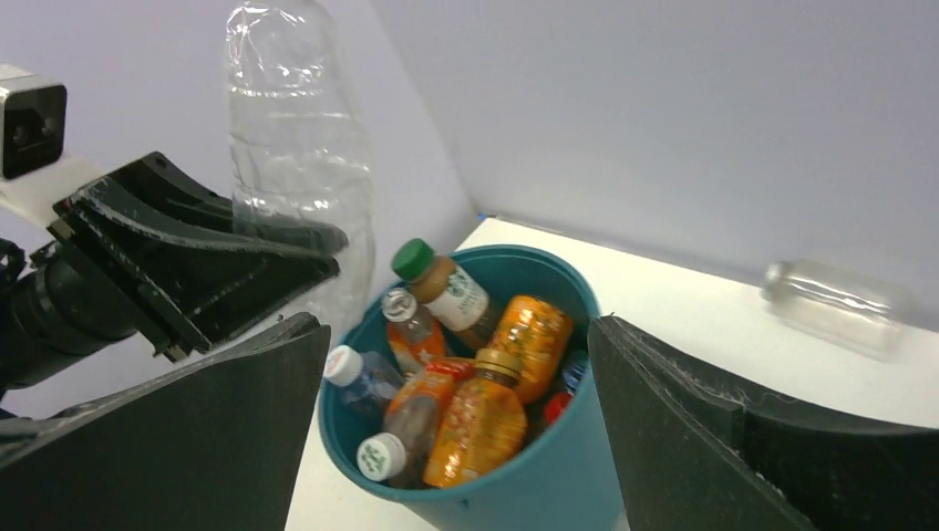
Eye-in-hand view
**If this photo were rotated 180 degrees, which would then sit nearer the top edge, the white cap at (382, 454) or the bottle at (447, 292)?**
the white cap

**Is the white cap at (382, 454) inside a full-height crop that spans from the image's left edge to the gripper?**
yes

